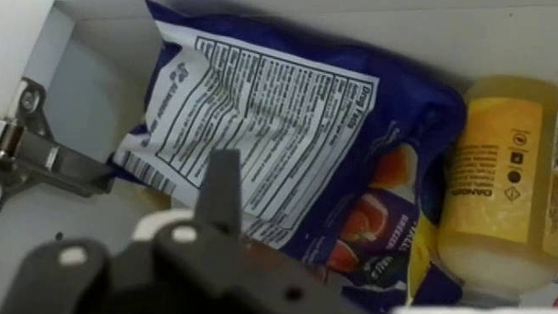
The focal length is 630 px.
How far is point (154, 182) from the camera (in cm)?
32.2
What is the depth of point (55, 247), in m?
0.107
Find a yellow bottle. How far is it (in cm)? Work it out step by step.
Location: (502, 218)
Edges: (492, 294), (522, 78)
Span in the image = sqrt((522 - 492)**2 + (294 - 78)**2) = 218 px
Physical span ~ 8.8 cm
Depth = focal length * physical span / span in the image = 630 * 8.8 / 218 = 25.4 cm
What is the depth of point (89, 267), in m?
0.104
